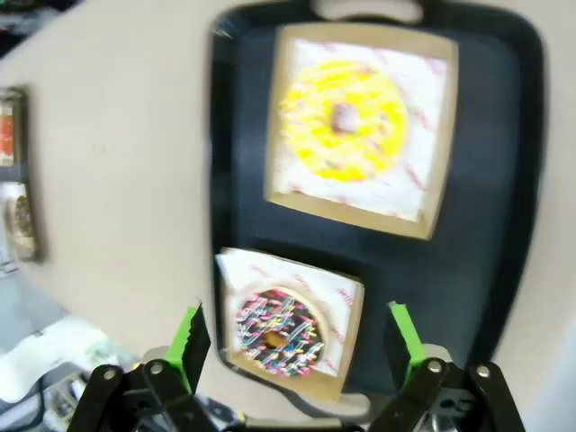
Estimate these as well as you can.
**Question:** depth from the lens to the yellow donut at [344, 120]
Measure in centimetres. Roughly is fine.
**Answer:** Depth: 23 cm.

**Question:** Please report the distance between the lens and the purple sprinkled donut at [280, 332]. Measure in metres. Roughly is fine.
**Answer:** About 0.29 m.

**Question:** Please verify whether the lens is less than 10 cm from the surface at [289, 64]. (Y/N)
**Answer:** N

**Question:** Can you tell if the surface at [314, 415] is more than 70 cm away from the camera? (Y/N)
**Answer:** N

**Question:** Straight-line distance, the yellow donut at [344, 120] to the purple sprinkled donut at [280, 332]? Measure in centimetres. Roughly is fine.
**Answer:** That's roughly 20 cm.

